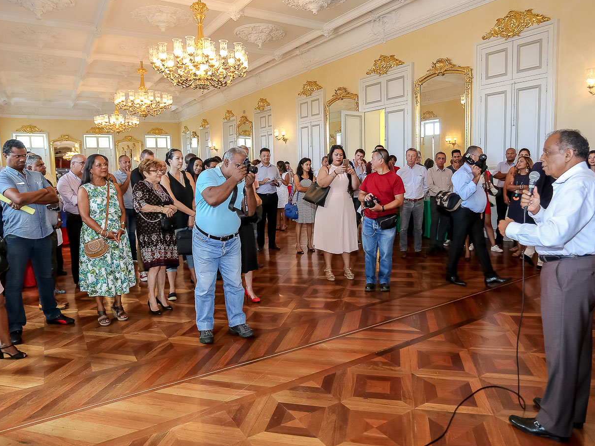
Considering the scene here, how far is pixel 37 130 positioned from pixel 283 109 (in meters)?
11.1

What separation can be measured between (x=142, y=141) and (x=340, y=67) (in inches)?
462

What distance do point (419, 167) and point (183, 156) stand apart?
366 centimetres

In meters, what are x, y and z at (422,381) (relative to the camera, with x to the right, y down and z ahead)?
(0.74, 0.94, 2.55)

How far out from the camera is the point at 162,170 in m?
3.79

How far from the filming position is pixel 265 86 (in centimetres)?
1236

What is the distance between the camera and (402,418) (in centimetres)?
215

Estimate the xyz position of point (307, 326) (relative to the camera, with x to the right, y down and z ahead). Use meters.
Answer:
(0.07, 0.85, 3.47)

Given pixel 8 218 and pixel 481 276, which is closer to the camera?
pixel 8 218

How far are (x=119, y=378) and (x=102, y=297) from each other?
4.38 feet

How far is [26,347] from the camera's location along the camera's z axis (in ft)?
10.1

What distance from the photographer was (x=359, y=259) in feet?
19.9

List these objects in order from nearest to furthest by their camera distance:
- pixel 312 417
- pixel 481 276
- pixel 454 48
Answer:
pixel 312 417 → pixel 481 276 → pixel 454 48

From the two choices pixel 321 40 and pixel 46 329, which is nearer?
pixel 46 329

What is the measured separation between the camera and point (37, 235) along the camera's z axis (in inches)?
129

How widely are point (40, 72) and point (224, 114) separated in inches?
219

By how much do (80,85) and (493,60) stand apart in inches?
475

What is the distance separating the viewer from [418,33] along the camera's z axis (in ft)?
26.0

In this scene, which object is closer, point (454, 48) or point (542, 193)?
point (542, 193)

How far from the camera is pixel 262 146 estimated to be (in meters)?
12.6

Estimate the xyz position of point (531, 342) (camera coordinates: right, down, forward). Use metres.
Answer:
(1.65, 0.85, 3.09)

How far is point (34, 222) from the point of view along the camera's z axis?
10.7 ft

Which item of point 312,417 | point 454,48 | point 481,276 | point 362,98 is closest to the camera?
point 312,417
